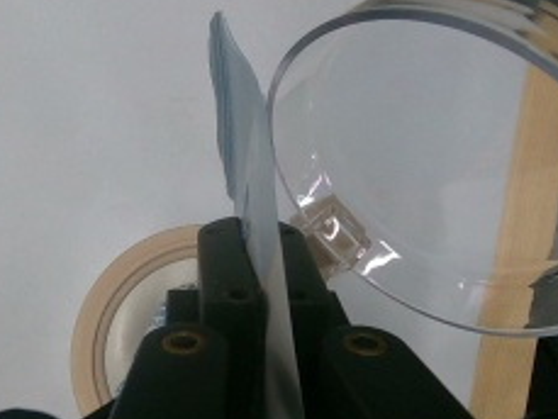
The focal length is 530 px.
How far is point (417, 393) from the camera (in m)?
0.067
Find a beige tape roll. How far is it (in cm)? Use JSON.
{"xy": [154, 269], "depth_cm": 15.6}
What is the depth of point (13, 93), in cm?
24.7
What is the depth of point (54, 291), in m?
0.242
